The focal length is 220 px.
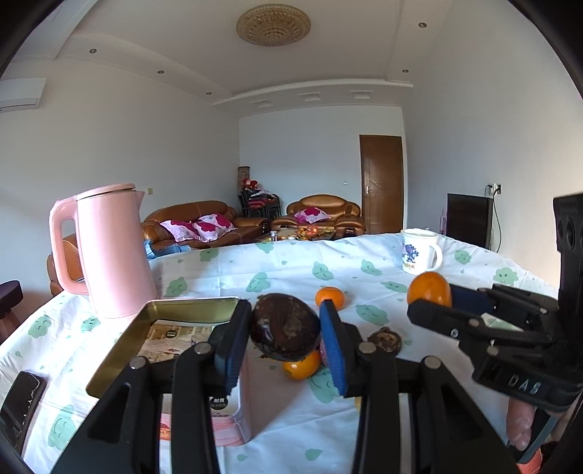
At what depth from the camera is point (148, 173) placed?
245.6 centimetres

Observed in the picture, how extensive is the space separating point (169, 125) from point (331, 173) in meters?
3.11

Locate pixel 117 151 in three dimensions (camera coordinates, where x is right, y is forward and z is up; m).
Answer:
(-1.999, 1.909, 1.170)

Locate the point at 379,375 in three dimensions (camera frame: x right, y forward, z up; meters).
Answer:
(0.031, 0.061, -0.042)

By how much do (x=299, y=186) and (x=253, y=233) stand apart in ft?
5.67

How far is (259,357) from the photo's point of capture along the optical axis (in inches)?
9.67

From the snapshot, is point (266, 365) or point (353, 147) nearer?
point (266, 365)

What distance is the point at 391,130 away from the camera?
3.68m

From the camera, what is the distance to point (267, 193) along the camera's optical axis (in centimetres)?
439.9

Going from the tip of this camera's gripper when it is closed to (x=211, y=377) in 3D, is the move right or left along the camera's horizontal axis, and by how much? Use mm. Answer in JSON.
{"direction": "left", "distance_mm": 26}

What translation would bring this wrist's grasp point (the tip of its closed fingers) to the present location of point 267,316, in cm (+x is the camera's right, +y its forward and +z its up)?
(-0.9, -2.4, 0.2)

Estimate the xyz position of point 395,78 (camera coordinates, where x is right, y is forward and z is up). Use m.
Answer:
(1.801, 2.488, 2.782)

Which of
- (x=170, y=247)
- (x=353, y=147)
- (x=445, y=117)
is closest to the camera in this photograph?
(x=170, y=247)

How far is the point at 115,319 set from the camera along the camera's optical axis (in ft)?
0.93

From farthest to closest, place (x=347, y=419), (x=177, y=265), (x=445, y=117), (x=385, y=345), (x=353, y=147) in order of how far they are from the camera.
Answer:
(x=353, y=147) > (x=445, y=117) > (x=177, y=265) > (x=385, y=345) > (x=347, y=419)

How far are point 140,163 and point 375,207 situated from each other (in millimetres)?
4156

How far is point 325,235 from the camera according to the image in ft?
8.01

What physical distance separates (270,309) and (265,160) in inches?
191.04

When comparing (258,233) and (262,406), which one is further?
(258,233)

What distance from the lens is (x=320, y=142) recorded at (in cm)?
413.0

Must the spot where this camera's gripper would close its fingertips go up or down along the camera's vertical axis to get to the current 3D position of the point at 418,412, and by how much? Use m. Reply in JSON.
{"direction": "down", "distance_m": 0.019}

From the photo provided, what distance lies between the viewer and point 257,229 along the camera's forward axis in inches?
136.95

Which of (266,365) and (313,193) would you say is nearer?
(266,365)

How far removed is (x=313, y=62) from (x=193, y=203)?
2864 mm

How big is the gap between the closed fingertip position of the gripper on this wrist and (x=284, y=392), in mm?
124

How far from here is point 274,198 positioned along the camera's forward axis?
174.69 inches

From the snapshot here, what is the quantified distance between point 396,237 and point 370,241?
0.308 ft
